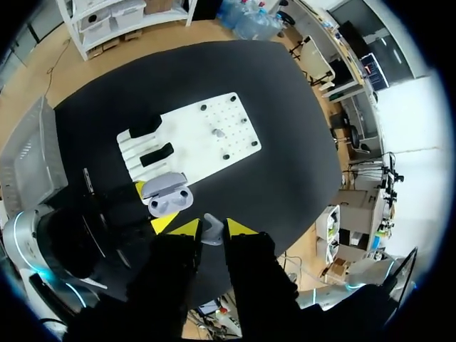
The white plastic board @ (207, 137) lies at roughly 32 cm from the camera.
